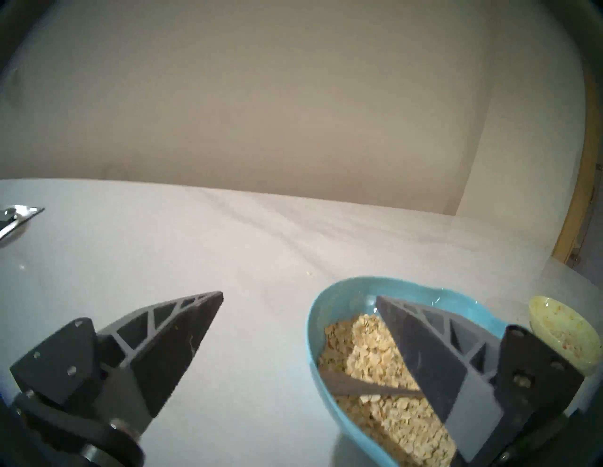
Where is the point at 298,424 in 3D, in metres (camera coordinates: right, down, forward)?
(-0.002, 0.142, 0.154)

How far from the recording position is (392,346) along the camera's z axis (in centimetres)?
22.0

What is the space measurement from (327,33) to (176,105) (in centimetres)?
60.3

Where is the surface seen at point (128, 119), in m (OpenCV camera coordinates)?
(-0.595, -0.396, 0.684)

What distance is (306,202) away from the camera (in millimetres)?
847

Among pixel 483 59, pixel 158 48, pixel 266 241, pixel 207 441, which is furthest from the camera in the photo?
pixel 483 59

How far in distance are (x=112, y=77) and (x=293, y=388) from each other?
1009mm

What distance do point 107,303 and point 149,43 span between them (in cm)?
85.4

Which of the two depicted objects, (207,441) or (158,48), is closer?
(207,441)

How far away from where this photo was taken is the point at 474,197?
1216mm

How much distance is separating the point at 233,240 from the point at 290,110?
625 millimetres

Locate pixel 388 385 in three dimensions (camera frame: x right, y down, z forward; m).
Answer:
(0.074, 0.126, 0.177)

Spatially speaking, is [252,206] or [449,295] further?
[252,206]

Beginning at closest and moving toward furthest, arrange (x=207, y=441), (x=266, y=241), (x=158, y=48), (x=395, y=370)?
1. (x=207, y=441)
2. (x=395, y=370)
3. (x=266, y=241)
4. (x=158, y=48)

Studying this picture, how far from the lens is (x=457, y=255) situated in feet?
1.833

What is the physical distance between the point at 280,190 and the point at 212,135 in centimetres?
33.1

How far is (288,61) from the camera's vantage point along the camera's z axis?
752mm

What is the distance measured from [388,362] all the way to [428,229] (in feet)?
2.218

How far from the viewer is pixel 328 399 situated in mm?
134

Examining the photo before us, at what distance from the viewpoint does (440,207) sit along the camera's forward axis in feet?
4.144

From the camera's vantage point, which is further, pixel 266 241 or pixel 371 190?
pixel 371 190

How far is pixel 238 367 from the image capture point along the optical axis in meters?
0.193

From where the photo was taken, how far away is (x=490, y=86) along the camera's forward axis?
40.45 inches
